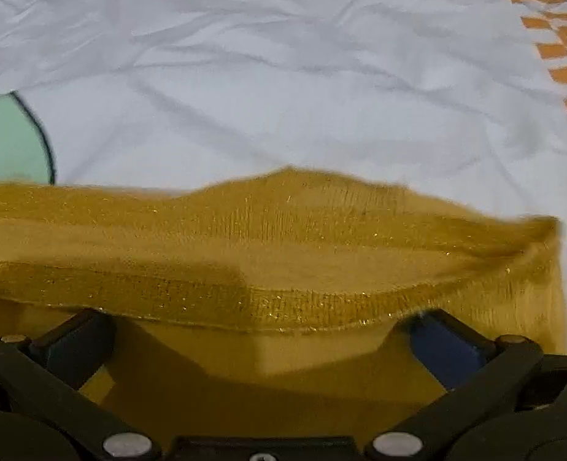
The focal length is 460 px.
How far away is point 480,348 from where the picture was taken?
0.091 meters

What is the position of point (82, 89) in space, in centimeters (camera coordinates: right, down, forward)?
(-10.0, -7.0, 20.6)

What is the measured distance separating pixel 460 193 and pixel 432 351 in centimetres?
8.5

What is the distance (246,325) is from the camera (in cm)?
13.7

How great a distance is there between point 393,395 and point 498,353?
44 millimetres

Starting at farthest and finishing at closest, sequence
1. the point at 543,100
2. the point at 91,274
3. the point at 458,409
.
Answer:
the point at 543,100
the point at 91,274
the point at 458,409

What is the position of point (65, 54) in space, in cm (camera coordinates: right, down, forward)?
(-13.9, -11.2, 25.4)

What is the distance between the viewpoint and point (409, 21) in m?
0.256

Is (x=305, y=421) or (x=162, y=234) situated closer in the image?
(x=305, y=421)

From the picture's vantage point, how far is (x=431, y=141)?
0.624 ft

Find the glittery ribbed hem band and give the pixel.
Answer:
(259,302)

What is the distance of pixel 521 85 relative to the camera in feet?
0.709

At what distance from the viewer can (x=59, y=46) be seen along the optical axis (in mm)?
264

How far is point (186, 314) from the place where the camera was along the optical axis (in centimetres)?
13.9

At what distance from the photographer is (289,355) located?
13.2 centimetres

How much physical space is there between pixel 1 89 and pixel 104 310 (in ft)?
0.625

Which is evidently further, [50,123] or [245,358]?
[50,123]

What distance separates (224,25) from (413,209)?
0.168 metres
